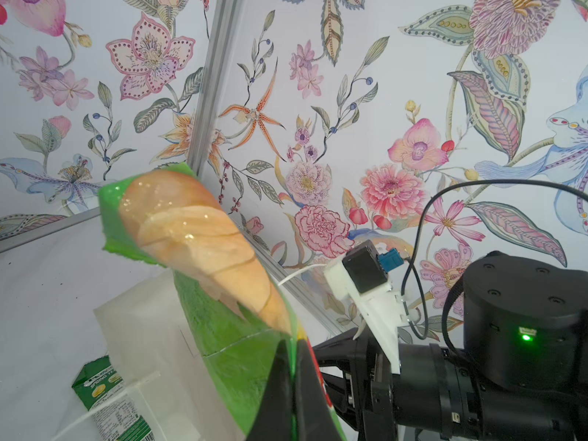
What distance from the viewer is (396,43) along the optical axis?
1.309ft

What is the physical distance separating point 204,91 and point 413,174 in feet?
1.689

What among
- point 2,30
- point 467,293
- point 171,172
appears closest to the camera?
point 171,172

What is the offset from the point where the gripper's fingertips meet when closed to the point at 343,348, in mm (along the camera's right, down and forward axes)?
(45, 57, 128)

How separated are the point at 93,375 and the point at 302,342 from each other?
467 millimetres

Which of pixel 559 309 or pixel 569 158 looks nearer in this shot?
pixel 559 309

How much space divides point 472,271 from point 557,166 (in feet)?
1.104

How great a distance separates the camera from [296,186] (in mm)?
612

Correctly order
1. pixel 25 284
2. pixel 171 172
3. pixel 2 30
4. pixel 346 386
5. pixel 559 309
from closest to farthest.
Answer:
pixel 171 172 → pixel 559 309 → pixel 346 386 → pixel 2 30 → pixel 25 284

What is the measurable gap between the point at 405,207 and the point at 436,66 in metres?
0.229

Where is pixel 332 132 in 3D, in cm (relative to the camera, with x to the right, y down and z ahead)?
(7.9, -17.1, 51.3)

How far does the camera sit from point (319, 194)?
0.585 meters

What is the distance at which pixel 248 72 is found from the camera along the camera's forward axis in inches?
22.01

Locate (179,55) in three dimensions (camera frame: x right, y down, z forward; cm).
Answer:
(-24.3, -32.7, 51.6)

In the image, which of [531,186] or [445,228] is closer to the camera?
[531,186]

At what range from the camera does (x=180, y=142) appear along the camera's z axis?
677mm

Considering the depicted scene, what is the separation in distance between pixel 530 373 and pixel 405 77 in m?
0.409

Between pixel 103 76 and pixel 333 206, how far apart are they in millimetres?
503

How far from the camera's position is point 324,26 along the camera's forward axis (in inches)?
17.45

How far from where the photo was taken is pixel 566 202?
37.2cm

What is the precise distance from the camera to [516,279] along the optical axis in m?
0.162

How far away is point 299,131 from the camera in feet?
1.805

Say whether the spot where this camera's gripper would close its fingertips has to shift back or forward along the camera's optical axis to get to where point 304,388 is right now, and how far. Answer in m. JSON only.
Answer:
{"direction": "back", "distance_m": 0.025}

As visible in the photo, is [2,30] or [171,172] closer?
[171,172]

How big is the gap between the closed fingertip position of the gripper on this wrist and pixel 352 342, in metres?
0.150

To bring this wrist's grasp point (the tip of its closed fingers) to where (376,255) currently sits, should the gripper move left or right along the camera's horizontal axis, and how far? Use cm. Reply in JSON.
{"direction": "right", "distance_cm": 7.0}

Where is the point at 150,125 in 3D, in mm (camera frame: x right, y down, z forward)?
(-338, -209, 578)
